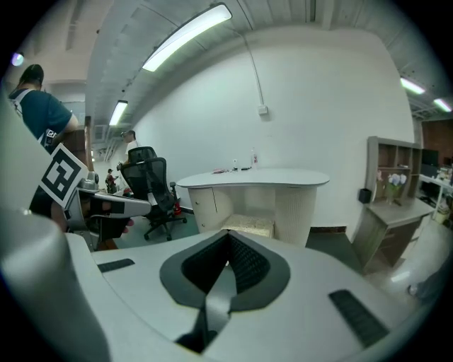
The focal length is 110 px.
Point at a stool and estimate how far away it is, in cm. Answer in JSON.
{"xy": [249, 223], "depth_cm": 72.7}
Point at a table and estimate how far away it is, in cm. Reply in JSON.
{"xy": [262, 178], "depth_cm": 68.2}
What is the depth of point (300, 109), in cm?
75.1
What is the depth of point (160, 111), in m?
1.525
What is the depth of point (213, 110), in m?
1.117
